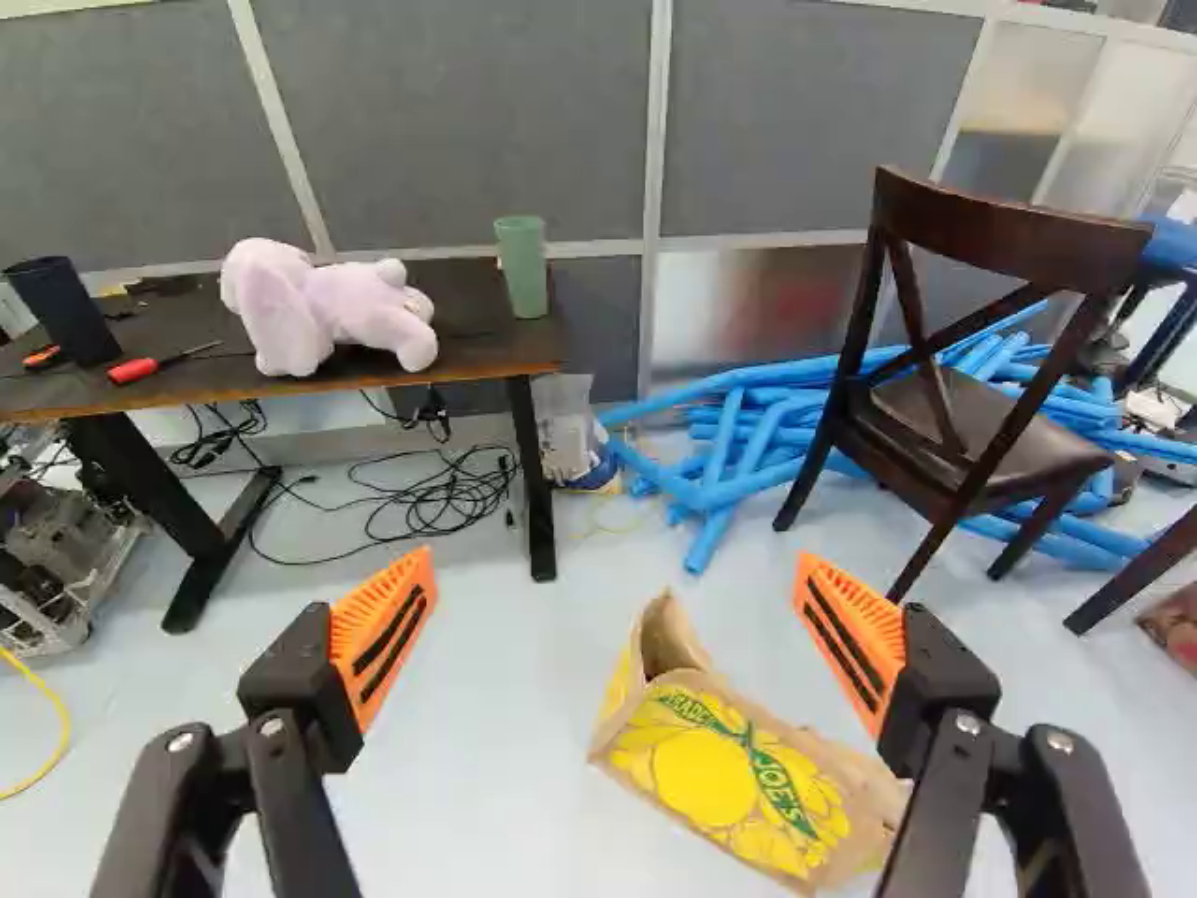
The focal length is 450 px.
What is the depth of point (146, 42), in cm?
82.9
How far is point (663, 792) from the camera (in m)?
0.80
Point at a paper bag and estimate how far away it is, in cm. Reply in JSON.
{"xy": [726, 773], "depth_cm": 73.4}
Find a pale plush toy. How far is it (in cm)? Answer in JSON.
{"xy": [320, 305], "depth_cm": 66.9}
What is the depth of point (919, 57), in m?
1.04
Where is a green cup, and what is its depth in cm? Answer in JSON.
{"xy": [524, 266], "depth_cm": 82.3}
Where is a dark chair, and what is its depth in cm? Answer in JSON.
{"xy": [945, 405], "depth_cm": 76.1}
